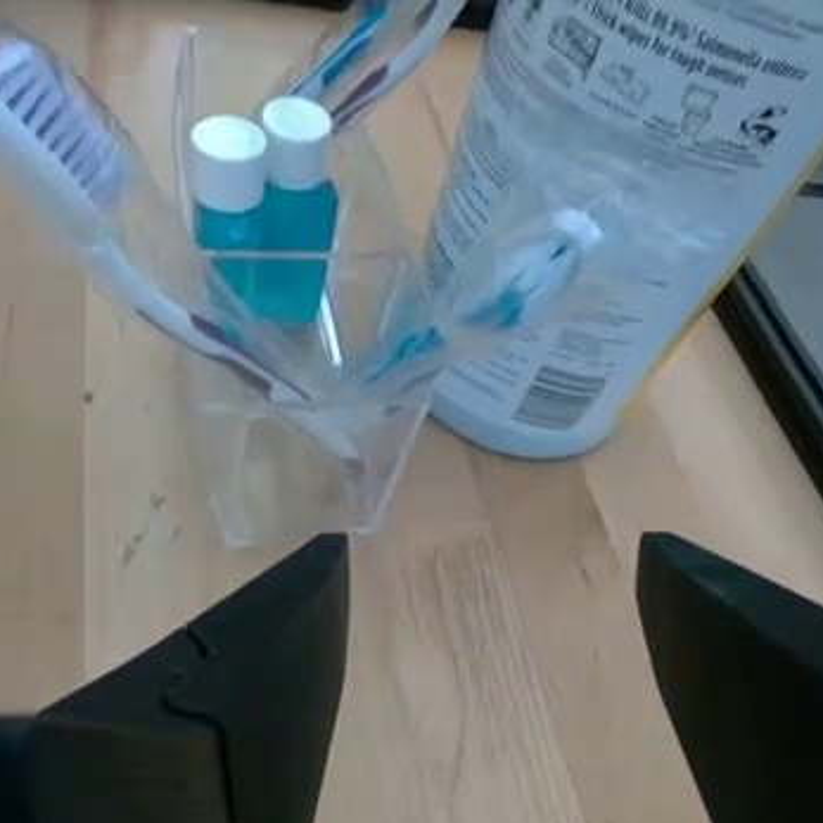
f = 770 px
Euclidean the toothbrush at [22, 107]–the white cap at [228, 141]: 12.0 centimeters
the white cap at [228, 141] width across: 2.2 centimeters
the toothbrush at [22, 107]/the white cap at [228, 141] closer to camera: The toothbrush
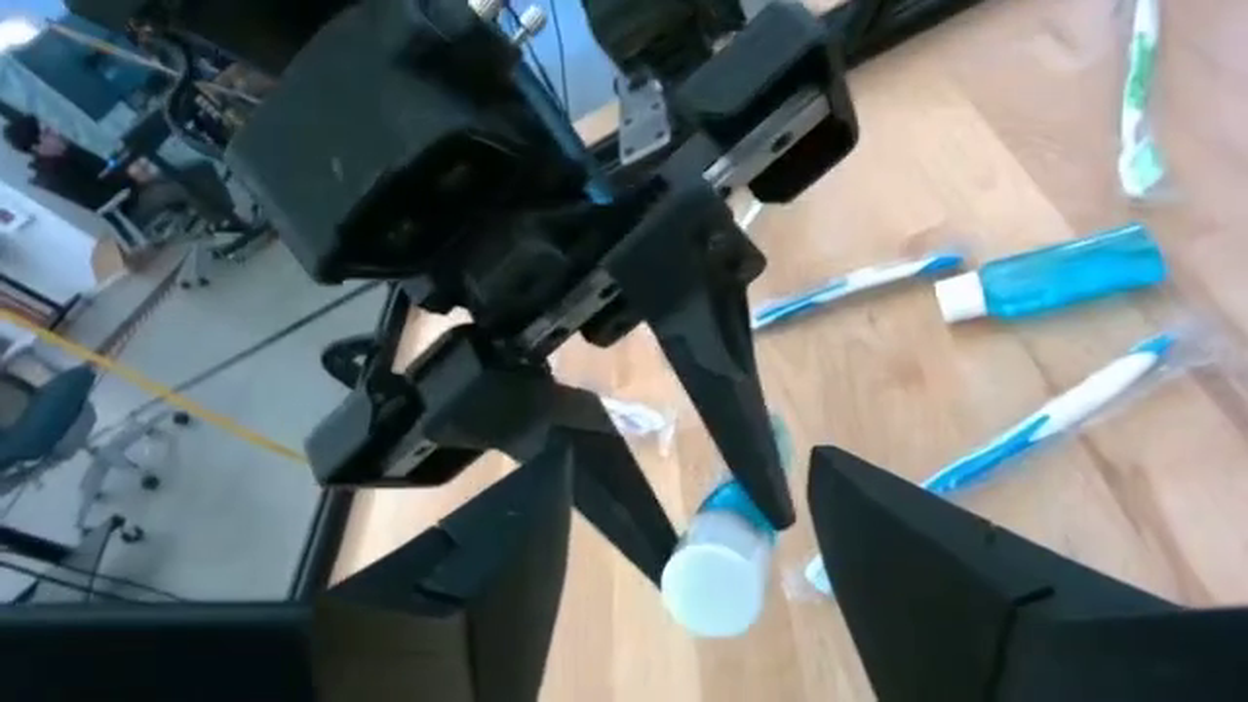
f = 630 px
Euclidean the white cap at [712, 584]–the plastic-wrapped toothbrush at [1141, 166]: 33.3 centimeters
the plastic-wrapped toothbrush at [1141, 166]/the white cap at [712, 584] closer to camera: The white cap
